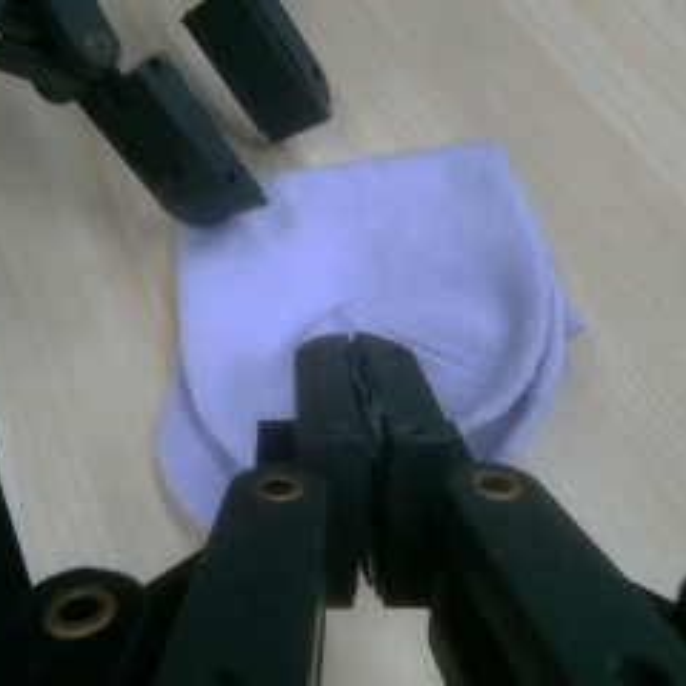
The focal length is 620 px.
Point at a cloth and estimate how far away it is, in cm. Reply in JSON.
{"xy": [373, 244], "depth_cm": 14.8}
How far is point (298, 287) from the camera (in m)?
0.145
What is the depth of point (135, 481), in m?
0.145
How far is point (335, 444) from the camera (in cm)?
7.5
